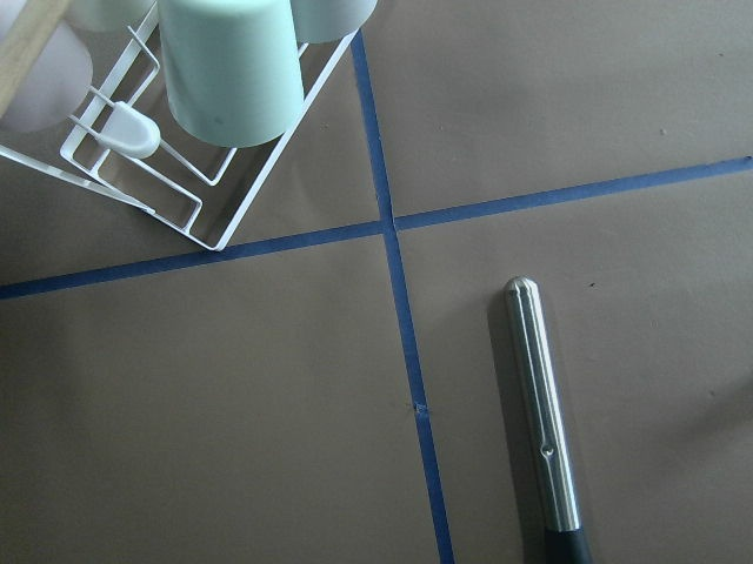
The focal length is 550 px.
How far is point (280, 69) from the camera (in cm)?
27.7
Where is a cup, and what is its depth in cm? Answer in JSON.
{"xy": [233, 81], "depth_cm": 26.7}
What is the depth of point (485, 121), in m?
0.394
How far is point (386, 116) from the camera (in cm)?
39.5
